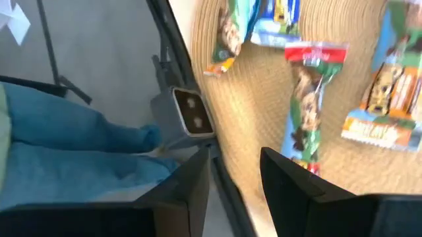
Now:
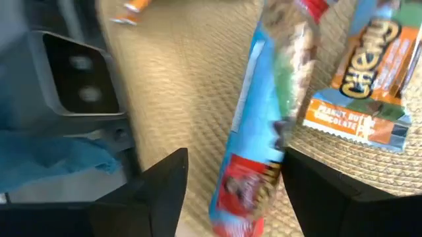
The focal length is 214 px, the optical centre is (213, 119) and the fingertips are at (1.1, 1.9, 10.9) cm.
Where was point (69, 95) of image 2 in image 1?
[189, 124]
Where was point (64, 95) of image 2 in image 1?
[187, 124]
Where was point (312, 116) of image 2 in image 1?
[348, 129]
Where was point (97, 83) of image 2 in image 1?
[199, 115]
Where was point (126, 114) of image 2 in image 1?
[215, 133]
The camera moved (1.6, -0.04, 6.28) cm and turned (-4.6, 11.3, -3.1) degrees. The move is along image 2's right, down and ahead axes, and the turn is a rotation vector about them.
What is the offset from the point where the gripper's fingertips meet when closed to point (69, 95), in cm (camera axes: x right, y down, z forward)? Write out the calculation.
Same point in image 1: (189, 124)
Lens distortion: small
Without the rotation = (189, 124) rotated by (4.6, -11.3, 3.1) degrees = (145, 104)
Disparity in x = 145 - 69 = 76 px
Pixels from centre = 145 - 213 = -68 px
Depth = (focal length × move right - pixels from centre × move ahead) / disparity = (214 × 1.6 - (-68) × 6.28) / 76 = (342.4 - (-427.04)) / 76 = 769.44 / 76 = 10.1 cm
Right of the camera = (x - centre x) × depth / focal length = (69 - 213) × 10.1 / 214 = -6.8 cm
Down from the camera = (y - centre y) × depth / focal length = (95 - 119) × 10.1 / 214 = -1.1 cm
From the fingertips = (right, down, depth) - fingertips = (-6.8, -1.1, 10.1) - (1.1, 1.9, 10.9) = (-7.9, -3.0, -0.8) cm
Between the fingers? no
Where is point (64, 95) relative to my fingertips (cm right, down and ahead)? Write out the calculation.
Same point in image 1: (187, 124)
Lens distortion: small
Without the rotation = (187, 124) rotated by (4.6, -11.3, 3.1) degrees = (143, 104)
Disparity in x = 143 - 64 = 79 px
Pixels from centre = 143 - 213 = -70 px
Depth = (focal length × move right - pixels from centre × move ahead) / disparity = (214 × 1.6 - (-70) × 6.28) / 79 = (342.4 - (-439.6)) / 79 = 782 / 79 = 9.9 cm
Right of the camera = (x - centre x) × depth / focal length = (64 - 213) × 9.9 / 214 = -6.9 cm
Down from the camera = (y - centre y) × depth / focal length = (95 - 119) × 9.9 / 214 = -1.1 cm
From the fingertips = (right, down, depth) - fingertips = (-6.9, -1.1, 9.9) - (1.1, 1.9, 10.9) = (-8.0, -3.0, -1.0) cm
Between the fingers? no
